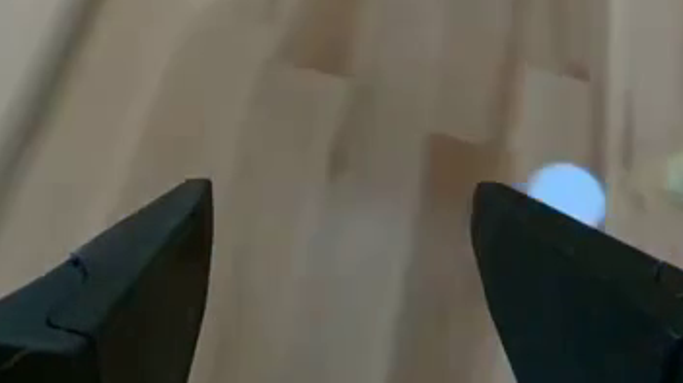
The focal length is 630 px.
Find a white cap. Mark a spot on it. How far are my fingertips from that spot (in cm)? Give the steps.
Where the fingertips would meet: pixel (357, 213), depth: about 11.0 cm
White cap: pixel (563, 185), depth: about 23.3 cm
Ahead = object depth - fingertip depth = 23.3 - 11.0 = 12.3 cm
Right of the fingertips: about 8.8 cm
Down from the fingertips: about 1.2 cm
Total distance = sqrt(ahead^2 + right^2 + down^2) = sqrt(12.3^2 + 8.8^2 + 1.2^2) = 15.2 cm
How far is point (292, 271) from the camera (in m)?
0.28
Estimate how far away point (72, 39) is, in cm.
32.4
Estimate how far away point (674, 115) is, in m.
0.32
